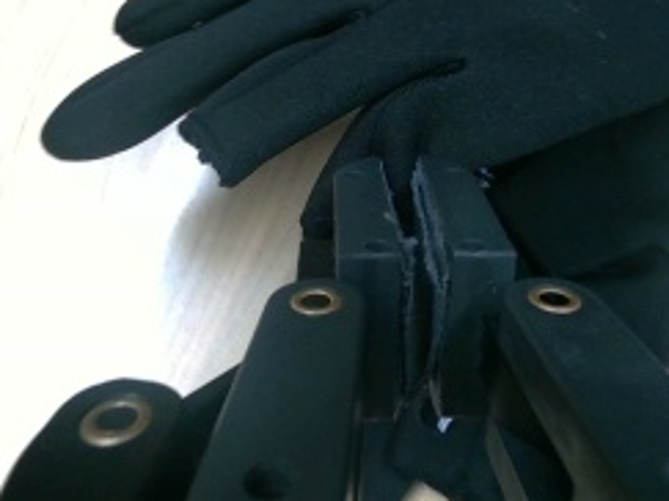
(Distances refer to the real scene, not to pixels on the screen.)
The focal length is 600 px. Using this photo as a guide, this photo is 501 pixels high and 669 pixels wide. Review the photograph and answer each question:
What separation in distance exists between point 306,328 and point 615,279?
116mm

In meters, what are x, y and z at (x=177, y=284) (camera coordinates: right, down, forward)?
(-0.046, 0.010, 0.179)

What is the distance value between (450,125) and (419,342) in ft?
0.220

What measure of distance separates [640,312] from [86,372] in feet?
0.507

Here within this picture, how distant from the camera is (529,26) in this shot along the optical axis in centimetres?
14.6

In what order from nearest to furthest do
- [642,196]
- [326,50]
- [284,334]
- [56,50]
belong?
[284,334] < [326,50] < [642,196] < [56,50]

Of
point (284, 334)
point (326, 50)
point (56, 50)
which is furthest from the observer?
point (56, 50)

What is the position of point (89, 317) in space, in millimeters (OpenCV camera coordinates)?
(-71, 20, 178)

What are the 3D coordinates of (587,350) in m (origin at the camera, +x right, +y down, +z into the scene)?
(0.029, 0.011, 0.067)

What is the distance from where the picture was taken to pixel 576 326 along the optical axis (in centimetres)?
7.1

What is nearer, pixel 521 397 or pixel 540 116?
pixel 521 397

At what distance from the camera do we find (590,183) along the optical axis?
0.544 feet

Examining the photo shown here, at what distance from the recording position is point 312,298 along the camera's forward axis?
81mm

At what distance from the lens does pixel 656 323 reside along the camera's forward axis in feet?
0.521

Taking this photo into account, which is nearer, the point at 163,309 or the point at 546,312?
the point at 546,312

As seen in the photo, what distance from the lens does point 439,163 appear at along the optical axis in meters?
0.121

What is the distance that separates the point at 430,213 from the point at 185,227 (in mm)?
104

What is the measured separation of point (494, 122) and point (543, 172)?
33mm

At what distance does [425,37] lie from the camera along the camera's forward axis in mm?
144

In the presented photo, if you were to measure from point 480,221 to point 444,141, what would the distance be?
5.7cm

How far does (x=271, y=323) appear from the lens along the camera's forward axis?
7.5 centimetres

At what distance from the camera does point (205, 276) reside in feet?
0.586

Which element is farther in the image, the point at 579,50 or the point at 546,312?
the point at 579,50
